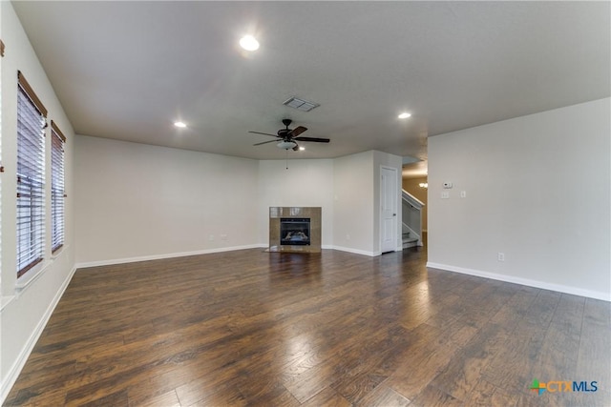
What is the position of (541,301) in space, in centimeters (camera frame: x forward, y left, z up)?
(295, -287, -119)

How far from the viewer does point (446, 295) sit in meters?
3.15

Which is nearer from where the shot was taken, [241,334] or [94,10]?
[94,10]

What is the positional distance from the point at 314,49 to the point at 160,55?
1346 mm

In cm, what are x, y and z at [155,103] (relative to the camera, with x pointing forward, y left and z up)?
(310, 192, 128)

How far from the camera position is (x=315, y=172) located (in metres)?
6.70

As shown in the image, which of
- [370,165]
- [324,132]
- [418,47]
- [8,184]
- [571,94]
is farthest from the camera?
[370,165]

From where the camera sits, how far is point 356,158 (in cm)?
603

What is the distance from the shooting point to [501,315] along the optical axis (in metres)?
2.57

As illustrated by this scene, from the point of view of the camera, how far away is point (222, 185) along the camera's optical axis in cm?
628

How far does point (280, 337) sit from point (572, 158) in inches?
169

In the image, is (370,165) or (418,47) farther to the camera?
(370,165)

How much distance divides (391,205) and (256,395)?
5518 mm

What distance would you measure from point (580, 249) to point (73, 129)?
7.80 metres

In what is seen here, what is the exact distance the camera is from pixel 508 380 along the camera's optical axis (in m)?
1.63

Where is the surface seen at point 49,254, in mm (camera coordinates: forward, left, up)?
(2609, 2754, -544)

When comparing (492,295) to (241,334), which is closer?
(241,334)

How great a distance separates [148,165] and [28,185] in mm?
3390

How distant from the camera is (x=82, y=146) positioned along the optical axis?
4.54 meters

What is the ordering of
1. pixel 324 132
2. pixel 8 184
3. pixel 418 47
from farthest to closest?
pixel 324 132
pixel 418 47
pixel 8 184

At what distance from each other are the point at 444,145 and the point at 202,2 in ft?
14.0

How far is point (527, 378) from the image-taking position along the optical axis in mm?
1650

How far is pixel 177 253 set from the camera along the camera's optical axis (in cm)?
553
